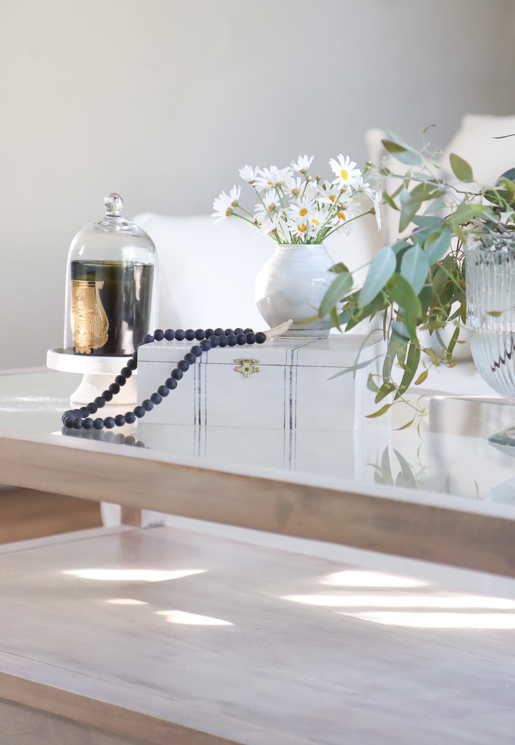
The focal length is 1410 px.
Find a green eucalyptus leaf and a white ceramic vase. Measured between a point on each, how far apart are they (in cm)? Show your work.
Green eucalyptus leaf: at (378, 275), depth ~ 124.8 cm
White ceramic vase: at (295, 287), depth ~ 164.8 cm
Offset in the image plane ~ 6.4 cm
Depth offset = 164.8 - 124.8 = 40.0 cm
Straight-line distance = sqrt(offset in the image plane**2 + depth offset**2) = sqrt(6.4**2 + 40.0**2) = 40.5 cm
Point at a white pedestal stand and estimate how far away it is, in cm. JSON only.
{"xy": [93, 376], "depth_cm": 173.5}
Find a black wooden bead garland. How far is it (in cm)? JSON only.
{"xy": [168, 385], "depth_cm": 153.4}
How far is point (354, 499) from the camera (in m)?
1.23
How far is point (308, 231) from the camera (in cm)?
167.1
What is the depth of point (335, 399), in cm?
151.9
